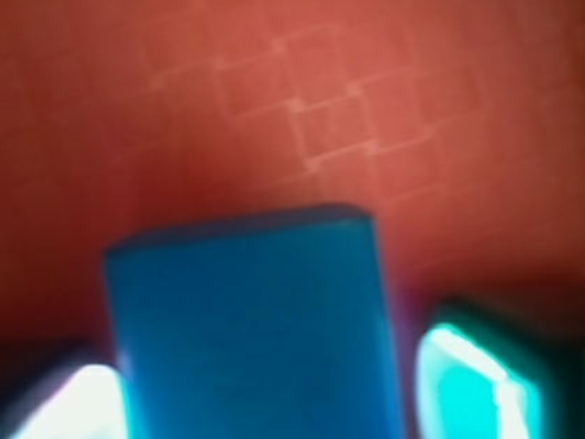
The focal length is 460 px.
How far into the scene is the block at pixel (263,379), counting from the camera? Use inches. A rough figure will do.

2 in.

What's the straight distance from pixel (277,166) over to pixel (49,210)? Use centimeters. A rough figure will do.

3 cm.

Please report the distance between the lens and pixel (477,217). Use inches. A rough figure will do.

3 in.

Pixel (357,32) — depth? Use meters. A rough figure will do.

0.06 m.

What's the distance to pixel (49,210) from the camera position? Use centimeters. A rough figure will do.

6 cm.

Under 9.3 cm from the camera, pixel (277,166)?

Yes.

